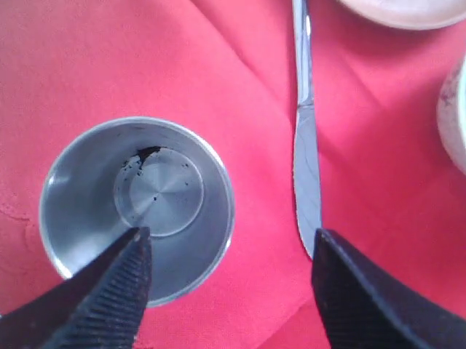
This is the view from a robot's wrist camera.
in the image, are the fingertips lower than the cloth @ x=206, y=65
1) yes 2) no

1

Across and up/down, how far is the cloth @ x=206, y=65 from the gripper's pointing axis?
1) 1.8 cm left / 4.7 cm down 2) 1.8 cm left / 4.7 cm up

2

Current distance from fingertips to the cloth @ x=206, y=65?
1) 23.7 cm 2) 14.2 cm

2

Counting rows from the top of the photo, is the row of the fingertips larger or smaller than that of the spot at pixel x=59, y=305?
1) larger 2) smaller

2

